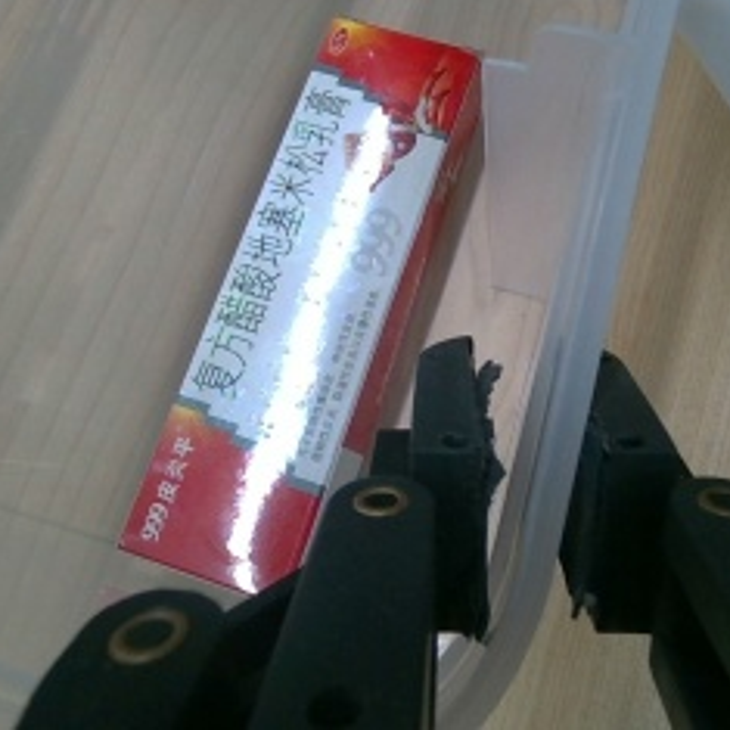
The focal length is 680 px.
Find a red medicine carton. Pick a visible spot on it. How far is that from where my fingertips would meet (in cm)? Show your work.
Where the fingertips would meet: at (502, 402), depth ≈ 11.4 cm
Red medicine carton: at (268, 433), depth ≈ 15.1 cm
Ahead = object depth − fingertip depth = 15.1 − 11.4 = 3.7 cm
Right of the fingertips ≈ -4.9 cm
Down from the fingertips ≈ 0.9 cm
Distance = √(ahead² + right² + down²) = √(3.7² + (-4.9)² + 0.9²) = 6.2 cm
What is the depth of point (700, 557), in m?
0.065
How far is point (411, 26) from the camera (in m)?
0.206
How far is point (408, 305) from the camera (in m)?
0.167
